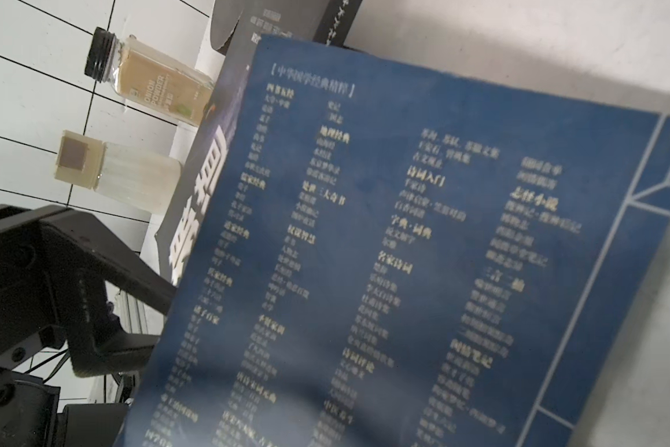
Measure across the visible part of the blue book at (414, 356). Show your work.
Actual size ~ 12.9 cm
Endpoints: (183, 281), (581, 410)
Size in pixels = sqrt((581 - 183)**2 + (410 - 281)**2) = 418 px
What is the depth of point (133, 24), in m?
0.488
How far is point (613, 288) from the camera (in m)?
0.088
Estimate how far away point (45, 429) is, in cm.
30.3
